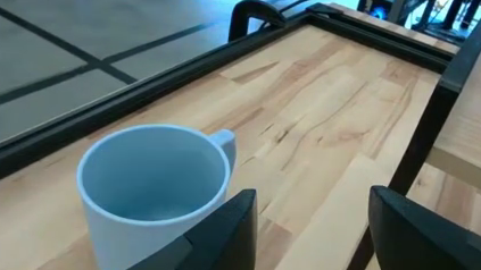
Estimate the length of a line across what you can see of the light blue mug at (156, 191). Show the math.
True size: about 8.3 cm
Edges: (84, 210), (231, 172)
Size in the image = sqrt((231 - 84)^2 + (210 - 172)^2) = 152 px
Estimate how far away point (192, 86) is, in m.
0.47
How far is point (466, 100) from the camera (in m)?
0.24
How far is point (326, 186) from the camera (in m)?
0.37
